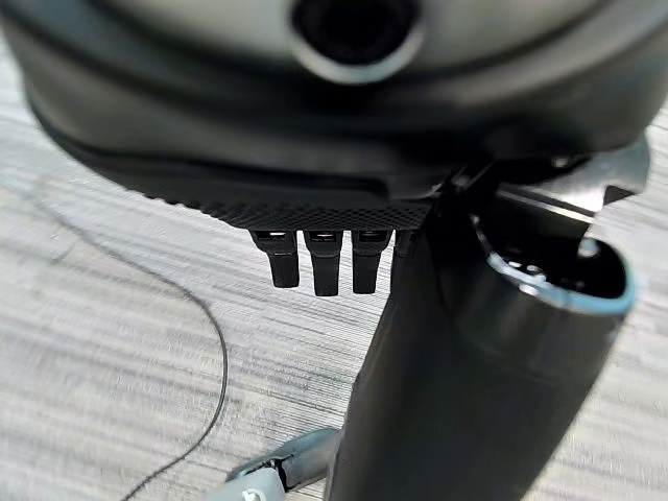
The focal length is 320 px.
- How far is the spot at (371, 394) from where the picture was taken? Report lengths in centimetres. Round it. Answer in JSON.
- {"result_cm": 9}
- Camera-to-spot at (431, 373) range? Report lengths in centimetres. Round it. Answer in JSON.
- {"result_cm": 7}
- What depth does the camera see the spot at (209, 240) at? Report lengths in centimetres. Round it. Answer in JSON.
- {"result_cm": 66}
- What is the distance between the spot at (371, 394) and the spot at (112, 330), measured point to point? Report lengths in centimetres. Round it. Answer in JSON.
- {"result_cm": 69}
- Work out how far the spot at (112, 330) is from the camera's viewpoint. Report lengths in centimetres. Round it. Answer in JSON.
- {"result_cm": 60}
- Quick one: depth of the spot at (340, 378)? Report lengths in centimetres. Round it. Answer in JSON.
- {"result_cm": 61}
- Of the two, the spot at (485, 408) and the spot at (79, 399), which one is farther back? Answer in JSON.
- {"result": "spot at (79, 399)"}
